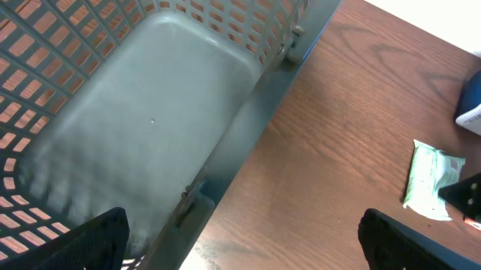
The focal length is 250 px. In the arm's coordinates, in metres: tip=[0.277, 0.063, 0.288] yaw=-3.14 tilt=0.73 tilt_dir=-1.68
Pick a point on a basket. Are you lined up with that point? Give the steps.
Basket: at (117, 153)
Where the gripper would land, going straight down: (221, 207)
Error right in the picture ≈ -0.160 m
Error up in the picture ≈ 0.077 m
Picture right, in the arm's axes = (cos(yaw), sin(yaw)) = (cos(-3.14), sin(-3.14)) = (-1.000, -0.002)
Picture up, in the arm's axes = (-sin(yaw), cos(yaw)) = (0.002, -1.000)
Move = error right × picture right + error up × picture up = -0.160 × (-1.000, -0.002) + 0.077 × (0.002, -1.000) = (0.160, -0.077) m
Target = tip + move = (0.277, 0.063) + (0.160, -0.077) = (0.437, -0.014) m
Distance to move = √(0.160² + (-0.077)²) = 0.178 m
Lined up (within 0.02 m)? 0.178 ≥ 0.02, so no
